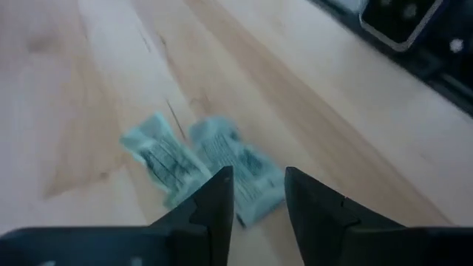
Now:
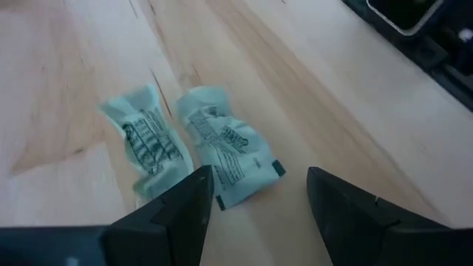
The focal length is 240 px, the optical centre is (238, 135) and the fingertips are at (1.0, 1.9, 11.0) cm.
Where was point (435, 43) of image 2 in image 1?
[430, 53]
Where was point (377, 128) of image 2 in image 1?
[377, 138]
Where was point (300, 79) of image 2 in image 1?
[302, 98]
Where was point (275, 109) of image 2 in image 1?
[281, 130]
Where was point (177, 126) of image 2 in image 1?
[190, 145]
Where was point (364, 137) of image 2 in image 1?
[366, 147]
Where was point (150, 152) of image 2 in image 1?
[169, 171]
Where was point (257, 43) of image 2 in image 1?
[261, 67]
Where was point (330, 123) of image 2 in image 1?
[333, 136]
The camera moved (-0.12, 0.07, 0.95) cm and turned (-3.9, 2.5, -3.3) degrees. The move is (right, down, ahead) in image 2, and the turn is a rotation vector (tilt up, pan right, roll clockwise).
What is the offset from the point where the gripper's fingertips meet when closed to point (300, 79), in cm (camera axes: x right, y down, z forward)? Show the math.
Same point in image 1: (302, 98)
Lens distortion: small
Without the rotation = (302, 98) rotated by (3.9, -2.5, 3.3) degrees = (294, 85)
Shift in x = 294 - 300 = -6 px, too small to triangulate
Estimated depth ~ 14.1 cm
Right of the camera = (x - centre x) * depth / focal length = (300 - 238) * 14.1 / 240 = 3.6 cm
Down from the camera = (y - centre y) * depth / focal length = (79 - 135) * 14.1 / 240 = -3.3 cm
From the fingertips = (right, down, depth) - fingertips = (3.6, -3.3, 14.1) - (1.0, 1.9, 11.0) = (2.6, -5.2, 3.1) cm
Between the fingers? no
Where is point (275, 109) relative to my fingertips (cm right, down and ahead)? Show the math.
Same point in image 1: (281, 130)
Lens distortion: small
Without the rotation = (281, 130) rotated by (3.9, -2.5, 3.3) degrees = (271, 116)
Shift in y = 116 - 109 = 7 px, too small to triangulate
Estimated depth ~ 13.0 cm
Right of the camera = (x - centre x) * depth / focal length = (275 - 238) * 13.0 / 240 = 2.0 cm
Down from the camera = (y - centre y) * depth / focal length = (109 - 135) * 13.0 / 240 = -1.4 cm
From the fingertips = (right, down, depth) - fingertips = (2.0, -1.4, 13.0) - (1.0, 1.9, 11.0) = (1.0, -3.3, 2.0) cm
Between the fingers? no
